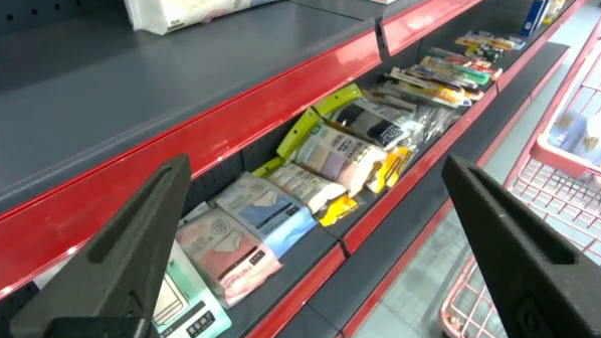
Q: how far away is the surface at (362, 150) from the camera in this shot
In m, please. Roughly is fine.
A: 0.76 m
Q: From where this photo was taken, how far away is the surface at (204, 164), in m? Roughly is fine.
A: 0.25 m
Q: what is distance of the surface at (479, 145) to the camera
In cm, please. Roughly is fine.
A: 147 cm
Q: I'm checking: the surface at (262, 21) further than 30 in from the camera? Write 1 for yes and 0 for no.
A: 0
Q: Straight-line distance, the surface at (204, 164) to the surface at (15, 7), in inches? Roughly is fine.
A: 14 in
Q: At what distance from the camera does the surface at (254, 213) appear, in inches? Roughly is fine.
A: 26 in
